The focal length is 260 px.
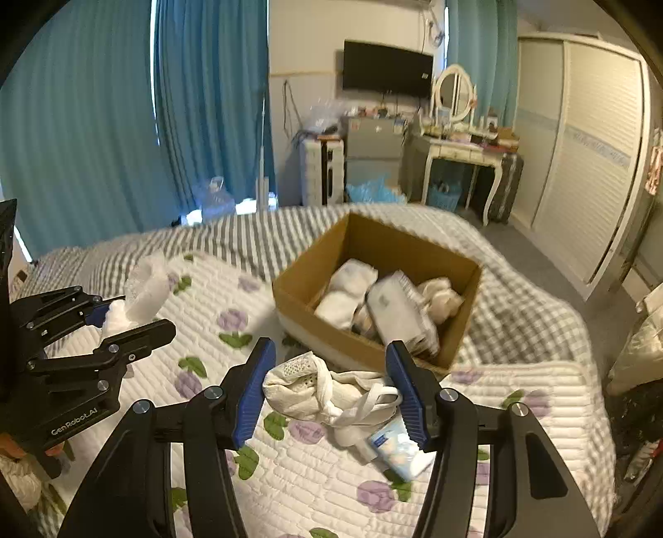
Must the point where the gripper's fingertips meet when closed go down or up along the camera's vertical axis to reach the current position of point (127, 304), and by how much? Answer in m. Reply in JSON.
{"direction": "up", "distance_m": 0.019}

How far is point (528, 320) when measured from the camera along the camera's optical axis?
0.952ft

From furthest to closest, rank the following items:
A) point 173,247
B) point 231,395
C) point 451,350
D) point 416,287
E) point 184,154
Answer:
1. point 184,154
2. point 173,247
3. point 416,287
4. point 451,350
5. point 231,395

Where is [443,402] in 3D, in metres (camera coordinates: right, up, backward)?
(0.039, -0.043, -0.074)

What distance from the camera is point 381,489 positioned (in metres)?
0.206

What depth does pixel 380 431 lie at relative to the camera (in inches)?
9.48

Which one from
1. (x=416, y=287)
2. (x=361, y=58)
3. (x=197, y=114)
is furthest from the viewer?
(x=197, y=114)

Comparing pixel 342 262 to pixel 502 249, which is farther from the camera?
pixel 502 249

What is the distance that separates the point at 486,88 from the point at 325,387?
8.499 feet

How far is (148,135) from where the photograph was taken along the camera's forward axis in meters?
1.317

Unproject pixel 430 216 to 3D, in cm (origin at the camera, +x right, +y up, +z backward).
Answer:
(24.8, 15.3, -59.7)

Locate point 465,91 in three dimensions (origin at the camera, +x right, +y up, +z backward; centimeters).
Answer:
(112.8, 157.4, -150.4)

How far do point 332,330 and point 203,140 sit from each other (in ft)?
6.937

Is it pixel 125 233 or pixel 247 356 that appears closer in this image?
pixel 247 356

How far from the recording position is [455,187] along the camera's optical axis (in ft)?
6.368

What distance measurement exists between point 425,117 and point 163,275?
216.2 centimetres

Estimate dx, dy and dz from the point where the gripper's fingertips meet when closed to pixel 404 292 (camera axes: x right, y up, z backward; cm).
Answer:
(7.5, 2.1, -12.9)

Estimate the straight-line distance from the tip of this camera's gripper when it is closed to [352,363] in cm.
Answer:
16.6

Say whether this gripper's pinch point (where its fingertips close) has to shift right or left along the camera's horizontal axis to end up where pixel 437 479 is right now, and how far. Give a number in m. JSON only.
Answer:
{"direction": "right", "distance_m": 0.027}

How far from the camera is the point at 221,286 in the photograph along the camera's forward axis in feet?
1.306

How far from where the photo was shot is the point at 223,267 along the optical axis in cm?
42.8

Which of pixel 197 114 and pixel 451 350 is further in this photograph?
pixel 197 114

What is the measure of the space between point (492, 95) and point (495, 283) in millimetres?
2325

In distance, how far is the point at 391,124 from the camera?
1485 millimetres

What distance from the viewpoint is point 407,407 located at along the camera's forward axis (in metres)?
0.087

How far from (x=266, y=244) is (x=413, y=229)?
0.313 metres

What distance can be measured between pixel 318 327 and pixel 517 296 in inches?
12.70
